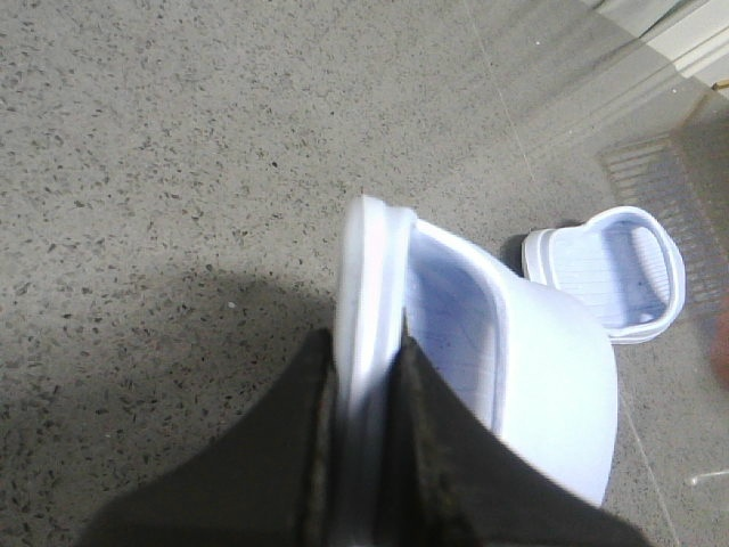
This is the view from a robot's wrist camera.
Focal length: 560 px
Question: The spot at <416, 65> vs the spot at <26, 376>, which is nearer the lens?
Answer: the spot at <26, 376>

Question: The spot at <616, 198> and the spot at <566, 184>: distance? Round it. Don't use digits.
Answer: ten centimetres

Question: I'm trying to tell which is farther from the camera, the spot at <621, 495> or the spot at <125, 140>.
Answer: the spot at <621, 495>

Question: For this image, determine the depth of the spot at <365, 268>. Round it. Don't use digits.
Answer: twelve centimetres

